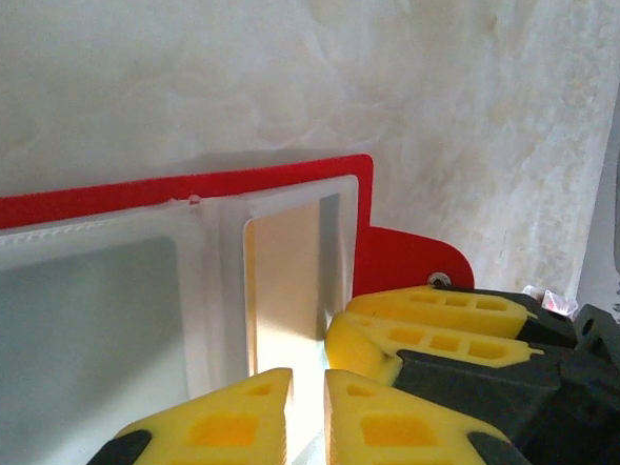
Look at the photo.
depth of point [591, 142]
Measure in inches.
17.2
What depth does the camera see point [242, 244] at? Measure in inches.
4.3
Range to point [10, 224]? Measure in inches.
3.0
